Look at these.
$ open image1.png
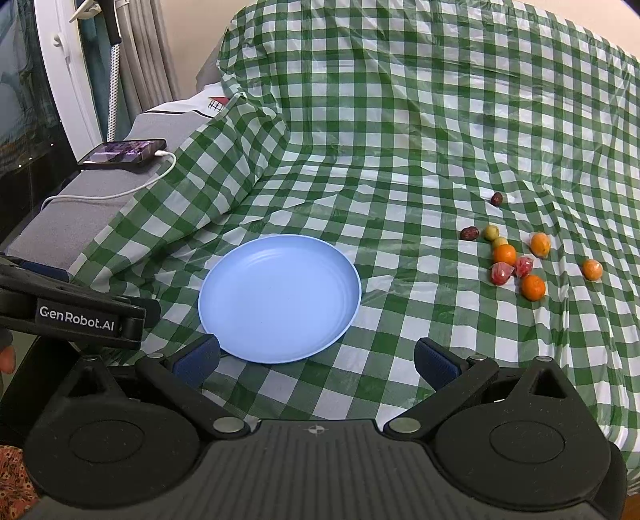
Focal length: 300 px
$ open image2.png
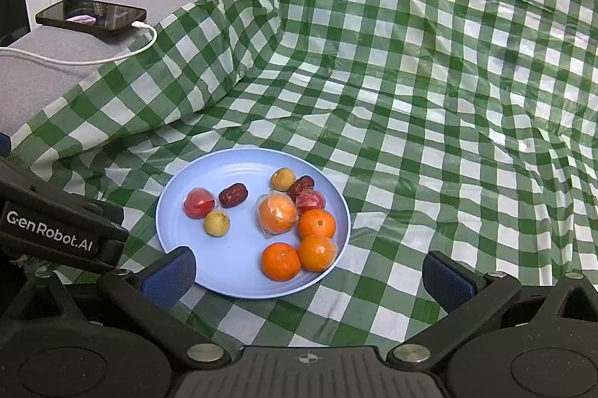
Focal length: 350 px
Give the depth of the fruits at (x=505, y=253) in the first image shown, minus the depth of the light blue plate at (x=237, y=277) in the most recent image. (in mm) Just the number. 57
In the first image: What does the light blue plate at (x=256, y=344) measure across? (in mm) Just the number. 198
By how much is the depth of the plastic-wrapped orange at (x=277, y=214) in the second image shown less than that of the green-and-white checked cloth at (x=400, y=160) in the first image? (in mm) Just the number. 246
